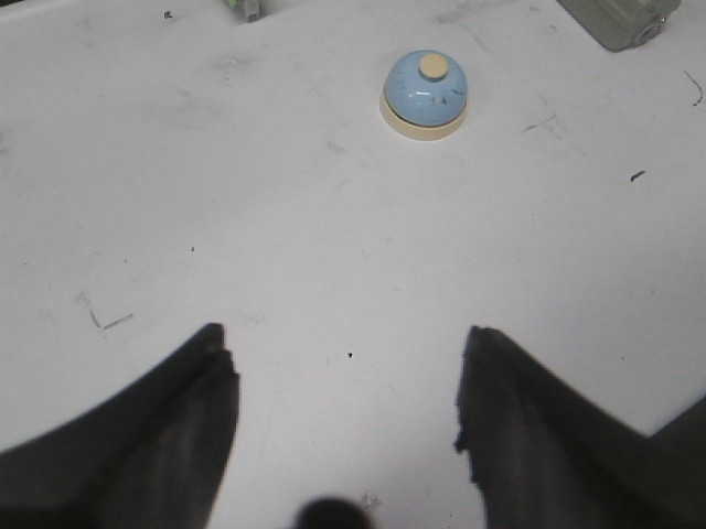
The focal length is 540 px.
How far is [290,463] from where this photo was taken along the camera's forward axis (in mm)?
291

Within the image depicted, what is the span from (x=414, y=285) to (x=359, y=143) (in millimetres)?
113

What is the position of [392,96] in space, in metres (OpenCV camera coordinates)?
(0.027, -0.101, 0.381)

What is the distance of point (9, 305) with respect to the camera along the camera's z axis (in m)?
0.315

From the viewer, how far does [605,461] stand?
70 mm

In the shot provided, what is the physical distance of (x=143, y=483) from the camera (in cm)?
7.5

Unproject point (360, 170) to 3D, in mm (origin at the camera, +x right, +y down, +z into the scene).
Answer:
(4, -49, 376)

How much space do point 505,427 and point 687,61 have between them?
46.9 centimetres

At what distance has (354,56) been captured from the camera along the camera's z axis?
0.422 m

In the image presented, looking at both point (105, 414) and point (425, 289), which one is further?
point (425, 289)

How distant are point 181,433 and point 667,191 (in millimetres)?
400

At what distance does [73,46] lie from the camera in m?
0.403

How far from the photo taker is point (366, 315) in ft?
1.084

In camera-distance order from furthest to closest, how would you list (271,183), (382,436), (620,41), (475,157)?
1. (620,41)
2. (475,157)
3. (271,183)
4. (382,436)

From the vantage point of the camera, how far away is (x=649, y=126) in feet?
1.365

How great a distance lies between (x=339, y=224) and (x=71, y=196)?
6.79 inches

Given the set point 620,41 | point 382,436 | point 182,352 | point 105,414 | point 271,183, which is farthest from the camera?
point 620,41

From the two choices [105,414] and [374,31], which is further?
[374,31]

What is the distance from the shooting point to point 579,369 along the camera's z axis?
32.6 centimetres

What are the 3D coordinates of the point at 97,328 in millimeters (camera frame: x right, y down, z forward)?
(-147, 51, 313)

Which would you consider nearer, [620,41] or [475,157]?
[475,157]

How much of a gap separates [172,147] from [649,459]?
0.354 m

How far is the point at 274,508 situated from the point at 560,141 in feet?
1.023
